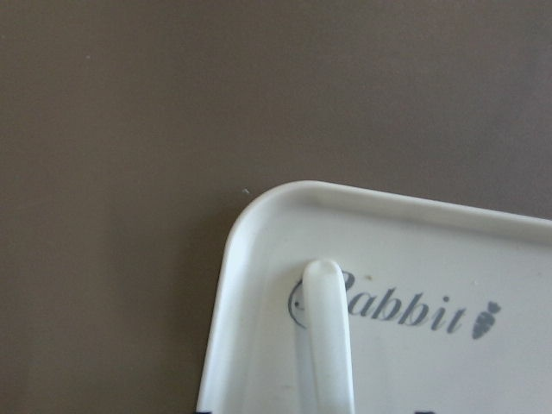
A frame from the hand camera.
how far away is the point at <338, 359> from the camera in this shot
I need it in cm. 16.0 centimetres.
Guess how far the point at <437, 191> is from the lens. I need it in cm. 17.3 centimetres.
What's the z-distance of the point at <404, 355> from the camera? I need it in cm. 16.9 centimetres.
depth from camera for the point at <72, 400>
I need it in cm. 18.2 centimetres.
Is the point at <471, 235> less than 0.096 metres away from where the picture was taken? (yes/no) No.
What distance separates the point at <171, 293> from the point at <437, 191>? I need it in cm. 12.6 centimetres.
